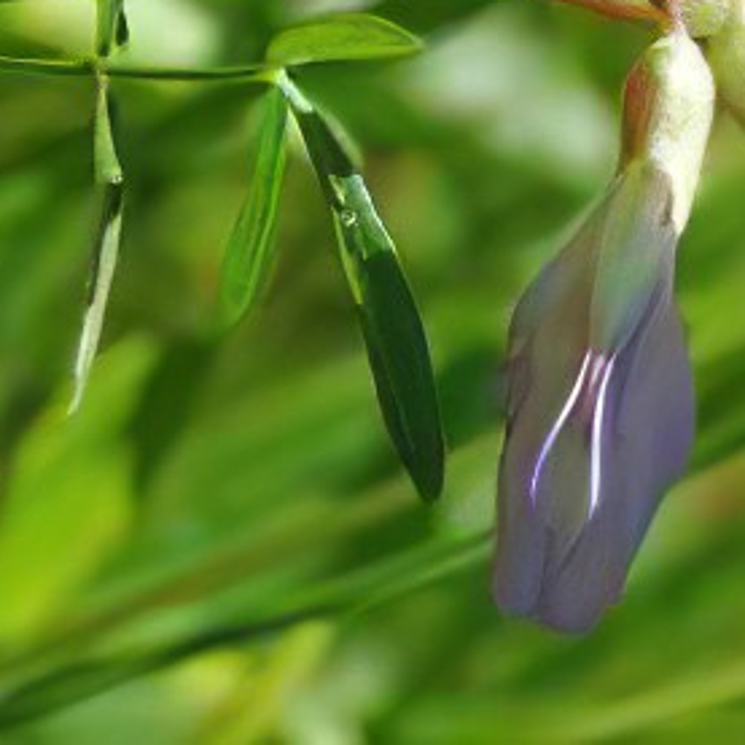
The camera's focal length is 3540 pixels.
Q: Quick one: depth of the wild pea flower at (603, 364)?
A: ~3.9 inches
Q: Please report the distance between the lens and the point at (630, 423).
A: ~4.0 inches
Q: Roughly how far is the point at (547, 442) from the wild pea flower at (603, 364) in the actual scene?
A: ~0.1 inches
Q: What's the depth of the point at (614, 517) in this frame?
A: ~3.9 inches
